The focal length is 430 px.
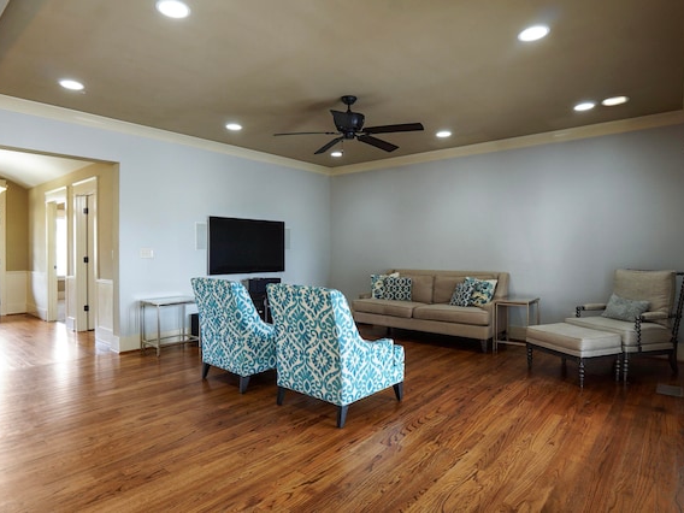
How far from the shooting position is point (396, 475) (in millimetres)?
2384

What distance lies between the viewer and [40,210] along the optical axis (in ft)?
26.3

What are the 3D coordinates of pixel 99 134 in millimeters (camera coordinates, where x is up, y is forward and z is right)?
(1409, 4862, -2797)

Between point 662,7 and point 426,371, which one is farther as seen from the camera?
point 426,371

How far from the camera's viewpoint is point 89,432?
2.89 m

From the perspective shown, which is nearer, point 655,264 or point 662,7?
point 662,7

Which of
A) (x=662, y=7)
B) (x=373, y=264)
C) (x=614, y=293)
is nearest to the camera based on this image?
(x=662, y=7)

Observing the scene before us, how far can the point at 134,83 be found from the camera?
3.84m

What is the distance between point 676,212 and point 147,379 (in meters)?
5.89

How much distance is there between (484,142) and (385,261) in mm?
2427

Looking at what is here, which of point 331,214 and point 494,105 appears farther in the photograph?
point 331,214

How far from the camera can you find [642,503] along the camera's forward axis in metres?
2.12

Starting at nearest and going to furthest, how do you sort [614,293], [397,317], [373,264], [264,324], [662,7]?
1. [662,7]
2. [264,324]
3. [614,293]
4. [397,317]
5. [373,264]

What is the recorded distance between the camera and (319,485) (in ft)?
7.42

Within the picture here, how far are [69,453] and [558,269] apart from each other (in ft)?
17.9

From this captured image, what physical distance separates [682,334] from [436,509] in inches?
169

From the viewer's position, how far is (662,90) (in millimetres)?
4113

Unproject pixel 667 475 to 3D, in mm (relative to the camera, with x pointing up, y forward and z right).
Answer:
(-1198, 2377, 1784)

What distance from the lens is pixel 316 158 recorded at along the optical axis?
707 centimetres

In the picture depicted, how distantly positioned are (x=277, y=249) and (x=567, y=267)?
13.8 feet

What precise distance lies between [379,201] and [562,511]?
568 centimetres

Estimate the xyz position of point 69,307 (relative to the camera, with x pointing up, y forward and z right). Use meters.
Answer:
(-0.85, 6.98, -4.52)

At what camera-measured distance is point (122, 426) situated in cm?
299
